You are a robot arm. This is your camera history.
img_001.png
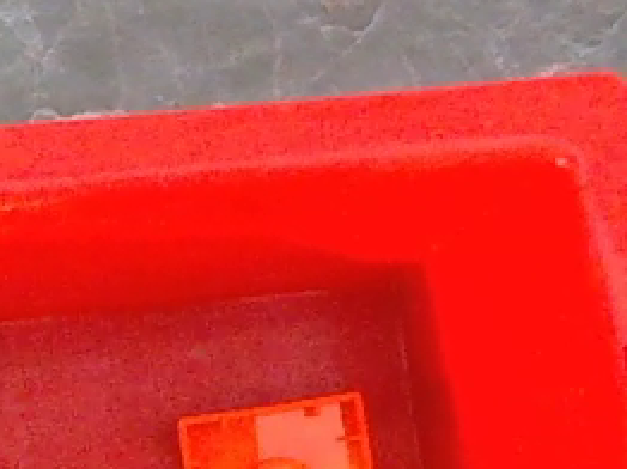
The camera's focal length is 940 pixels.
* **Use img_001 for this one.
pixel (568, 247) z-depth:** 0.109 metres.
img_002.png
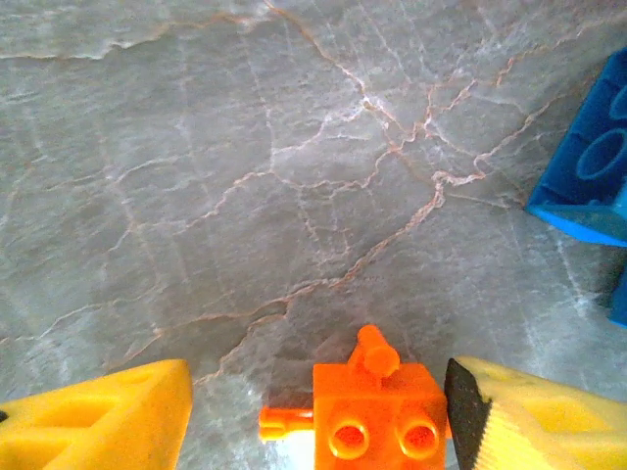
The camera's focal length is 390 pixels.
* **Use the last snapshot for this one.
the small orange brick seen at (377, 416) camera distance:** 0.090 metres.
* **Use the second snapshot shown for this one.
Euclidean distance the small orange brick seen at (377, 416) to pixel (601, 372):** 0.071 metres.
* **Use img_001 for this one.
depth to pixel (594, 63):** 0.199 metres.
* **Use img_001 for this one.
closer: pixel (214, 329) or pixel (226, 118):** Pixel (226, 118).
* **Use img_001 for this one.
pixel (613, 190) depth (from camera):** 0.107 metres.
